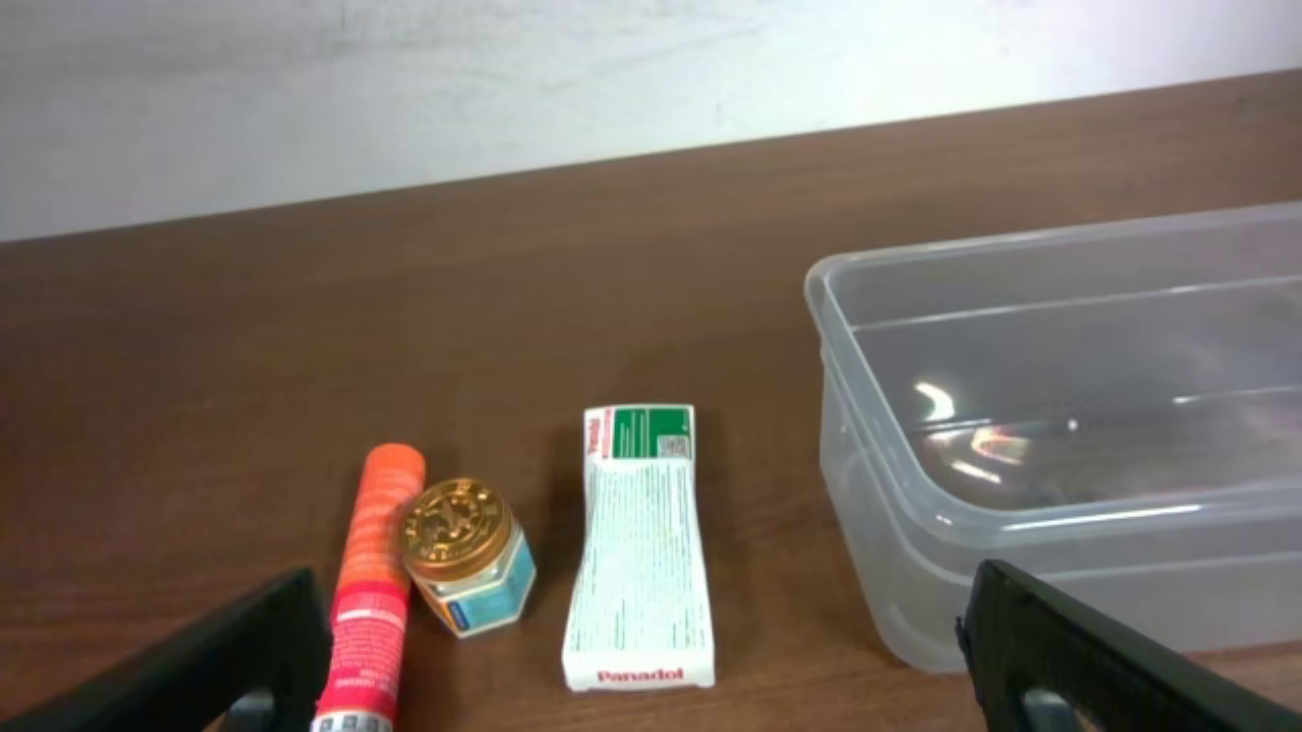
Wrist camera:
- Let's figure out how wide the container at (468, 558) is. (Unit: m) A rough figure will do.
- 0.04 meters.
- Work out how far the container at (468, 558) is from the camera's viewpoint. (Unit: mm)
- 231 millimeters.
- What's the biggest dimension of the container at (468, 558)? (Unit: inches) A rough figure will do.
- 2 inches.
